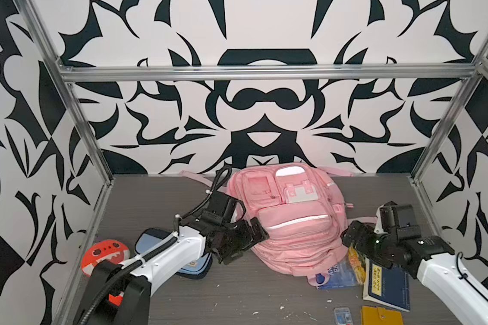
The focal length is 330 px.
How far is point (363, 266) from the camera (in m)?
0.983
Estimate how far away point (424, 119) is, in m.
1.112
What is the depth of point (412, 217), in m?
0.656
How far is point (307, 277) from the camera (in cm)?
96.0
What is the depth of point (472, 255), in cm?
97.8
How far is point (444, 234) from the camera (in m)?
1.139
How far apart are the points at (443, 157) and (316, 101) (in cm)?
49.6
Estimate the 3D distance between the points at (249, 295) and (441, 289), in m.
0.524
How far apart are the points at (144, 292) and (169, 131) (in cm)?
77.9
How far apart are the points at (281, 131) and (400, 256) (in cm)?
66.8
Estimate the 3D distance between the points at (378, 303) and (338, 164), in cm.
56.2
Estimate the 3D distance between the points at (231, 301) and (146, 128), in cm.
65.5
